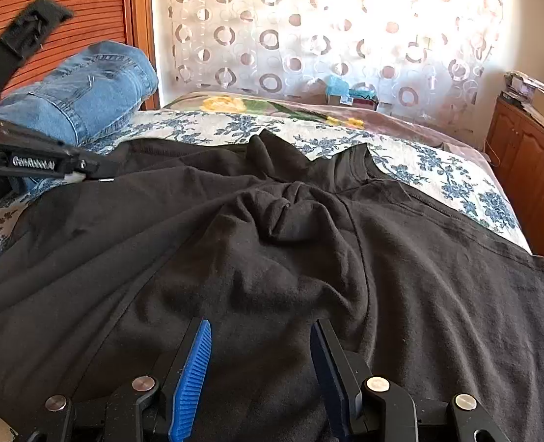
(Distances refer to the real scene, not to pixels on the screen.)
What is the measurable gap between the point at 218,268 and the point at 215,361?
52 millimetres

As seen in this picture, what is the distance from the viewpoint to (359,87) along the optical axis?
5.968ft

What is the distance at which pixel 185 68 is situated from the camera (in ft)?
6.602

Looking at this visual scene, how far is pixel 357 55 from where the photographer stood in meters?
1.709

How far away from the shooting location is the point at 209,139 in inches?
12.95

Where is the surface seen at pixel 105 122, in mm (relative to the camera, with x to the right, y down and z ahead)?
(-183, -114, 293)

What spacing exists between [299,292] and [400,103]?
1.988 meters

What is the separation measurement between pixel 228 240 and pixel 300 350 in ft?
0.249

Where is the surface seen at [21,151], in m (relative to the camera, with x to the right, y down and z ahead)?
(-0.135, -0.042, 0.122)

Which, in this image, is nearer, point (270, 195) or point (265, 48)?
point (270, 195)

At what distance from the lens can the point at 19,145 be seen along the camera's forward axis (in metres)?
0.120

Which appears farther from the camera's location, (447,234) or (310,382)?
(447,234)

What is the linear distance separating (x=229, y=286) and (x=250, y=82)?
208.1 centimetres

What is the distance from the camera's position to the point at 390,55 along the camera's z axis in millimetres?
1646

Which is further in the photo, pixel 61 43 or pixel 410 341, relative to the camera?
pixel 61 43

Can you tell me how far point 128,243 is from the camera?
0.591 ft

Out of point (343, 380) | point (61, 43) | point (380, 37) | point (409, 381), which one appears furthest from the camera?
point (380, 37)

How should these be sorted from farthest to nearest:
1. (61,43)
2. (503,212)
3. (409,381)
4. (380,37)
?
(380,37), (61,43), (503,212), (409,381)

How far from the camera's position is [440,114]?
172.4cm

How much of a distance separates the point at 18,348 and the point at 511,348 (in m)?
0.287

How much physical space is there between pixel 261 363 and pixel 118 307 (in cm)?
8.1

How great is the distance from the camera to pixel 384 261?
0.184 metres

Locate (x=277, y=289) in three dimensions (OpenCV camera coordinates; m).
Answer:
(0.003, 0.037, 0.164)
